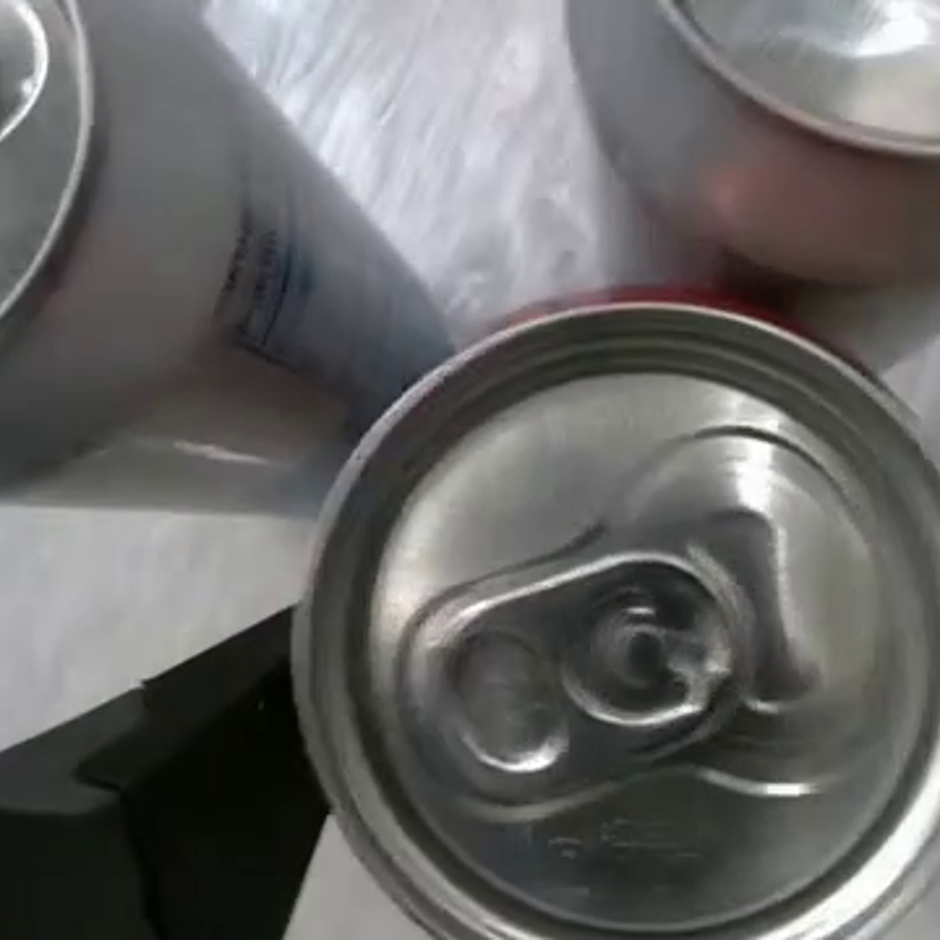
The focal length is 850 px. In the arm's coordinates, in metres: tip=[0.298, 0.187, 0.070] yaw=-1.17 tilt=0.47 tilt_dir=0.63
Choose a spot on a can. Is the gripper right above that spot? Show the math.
Can: pixel (648, 651)
Where the gripper would land: (653, 623)
Offset right in the picture ≈ 0.000 m
Offset up in the picture ≈ 0.001 m
Picture right, in the arm's axes = (cos(yaw), sin(yaw)) = (cos(-1.17), sin(-1.17)) = (0.390, -0.921)
Picture up, in the arm's axes = (-sin(yaw), cos(yaw)) = (0.921, 0.390)
Move = offset right · picture right + offset up · picture up = 0.000 · (0.390, -0.921) + 0.001 · (0.921, 0.390) = (0.001, 0.000) m
Goal = tip + move = (0.298, 0.187) + (0.001, 0.000) = (0.299, 0.187) m
Distance to move = √(0.001² + 0.000²) = 0.001 m
Lined up (within 0.02 m)? 0.001 < 0.02, so yes
